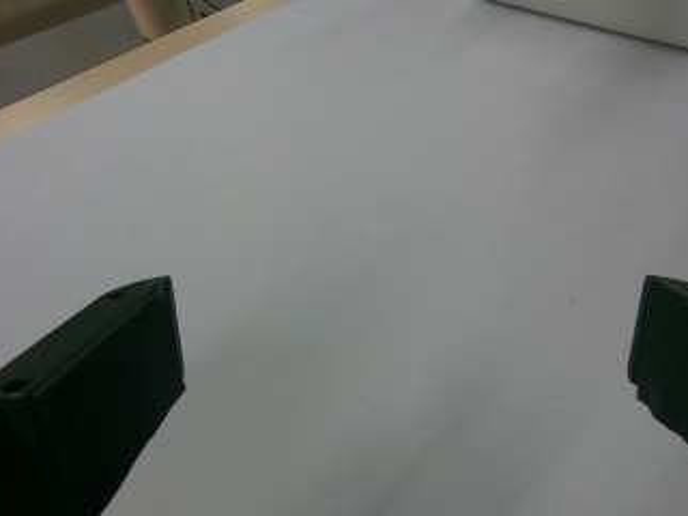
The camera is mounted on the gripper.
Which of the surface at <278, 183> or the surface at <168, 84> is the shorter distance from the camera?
The surface at <278, 183>.
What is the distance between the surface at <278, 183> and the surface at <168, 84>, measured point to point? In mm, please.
~156 millimetres.
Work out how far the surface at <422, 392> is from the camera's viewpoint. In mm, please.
~182 millimetres.
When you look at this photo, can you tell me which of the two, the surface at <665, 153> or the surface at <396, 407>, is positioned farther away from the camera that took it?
The surface at <665, 153>.
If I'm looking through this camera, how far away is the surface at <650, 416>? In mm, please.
~164 millimetres.
